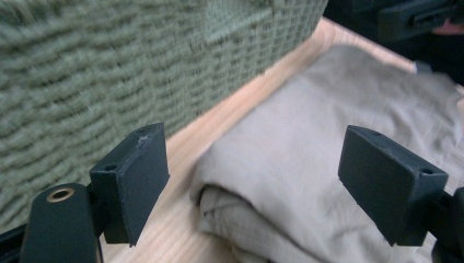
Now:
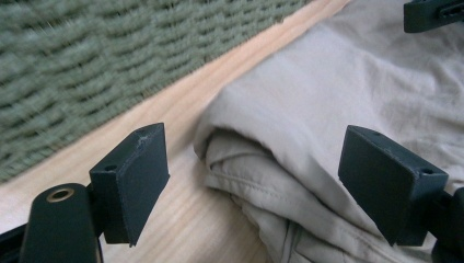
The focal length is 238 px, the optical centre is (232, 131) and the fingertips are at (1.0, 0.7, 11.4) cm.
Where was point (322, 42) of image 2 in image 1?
[298, 92]
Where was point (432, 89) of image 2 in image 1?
[391, 132]
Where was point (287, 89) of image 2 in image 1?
[268, 139]
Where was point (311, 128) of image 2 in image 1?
[289, 172]
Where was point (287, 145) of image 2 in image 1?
[265, 194]
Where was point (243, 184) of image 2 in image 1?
[231, 229]
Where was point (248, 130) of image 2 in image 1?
[233, 186]
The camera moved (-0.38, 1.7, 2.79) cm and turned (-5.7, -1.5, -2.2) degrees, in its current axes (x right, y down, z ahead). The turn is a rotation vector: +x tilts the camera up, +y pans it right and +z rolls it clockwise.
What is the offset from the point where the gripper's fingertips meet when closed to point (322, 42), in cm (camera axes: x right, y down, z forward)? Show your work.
In image 1: (298, 92)
Lens distortion: small
Without the rotation = (298, 92) rotated by (5.7, 1.5, 2.2) degrees = (308, 70)
Parallax in y = 70 − 42 = 28 px
Pixels from centre = 70 − 131 = -61 px
Depth = (focal length × move down − pixels from centre × move ahead) / parallax = (238 × 1.7 − (-61) × 2.79) / 28 = (404.6 − (-170.19)) / 28 = 574.79 / 28 = 20.5 cm
Right of the camera = (x − centre x) × depth / focal length = (322 − 232) × 20.5 / 238 = 7.8 cm
Down from the camera = (y − centre y) × depth / focal length = (42 − 131) × 20.5 / 238 = -7.7 cm
From the fingertips = (right, down, depth) − fingertips = (7.8, -7.7, 20.5) − (1.0, 0.7, 11.4) = (6.8, -8.4, 9.1) cm
Would the fingertips close on that exact spot? no
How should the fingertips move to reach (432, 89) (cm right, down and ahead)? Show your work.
In image 1: (391, 132)
Lens distortion: small
Without the rotation = (391, 132) rotated by (5.7, 1.5, 2.2) degrees = (401, 114)
Parallax in x = 401 − 432 = -31 px
Pixels from centre = 401 − 232 = 169 px
Depth = (focal length × move right − pixels from centre × move ahead) / parallax = (238 × (-0.38) − 169 × 2.79) / (-31) = (-90.44 − 471.51) / (-31) = -561.95 / (-31) = 18.1 cm
Right of the camera ≈ 15.4 cm
Down from the camera ≈ -3.3 cm
From the fingertips = (right, down, depth) − fingertips = (15.4, -3.3, 18.1) − (1.0, 0.7, 11.4) = (14.4, -4.0, 6.7) cm
Would the fingertips close on that exact spot? no
